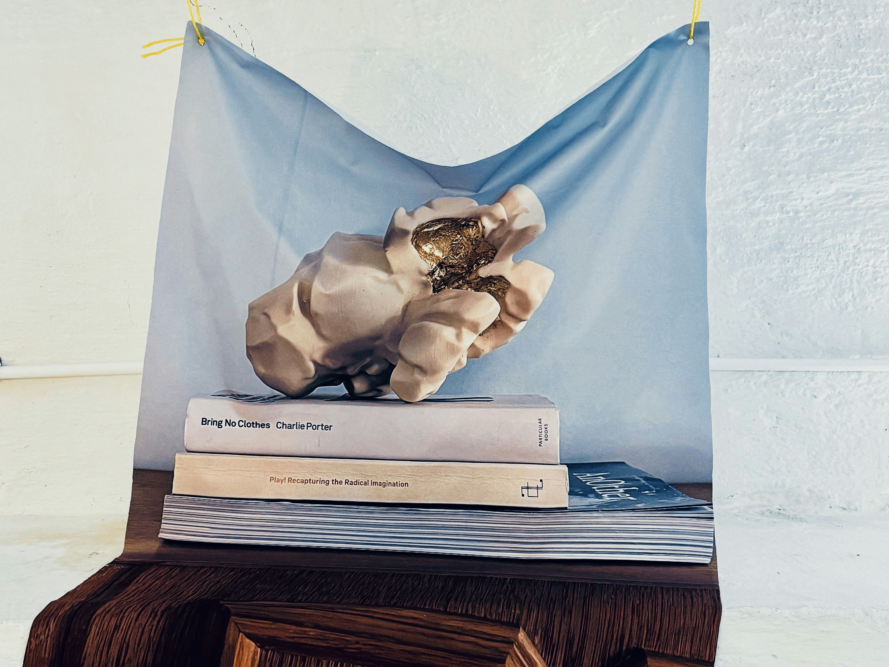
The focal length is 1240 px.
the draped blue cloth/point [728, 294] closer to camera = The draped blue cloth
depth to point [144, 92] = 1.71 metres
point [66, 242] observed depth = 1.72 metres
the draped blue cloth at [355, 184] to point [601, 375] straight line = 0.34 metres
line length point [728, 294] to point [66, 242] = 0.92 metres
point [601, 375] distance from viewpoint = 1.34 metres
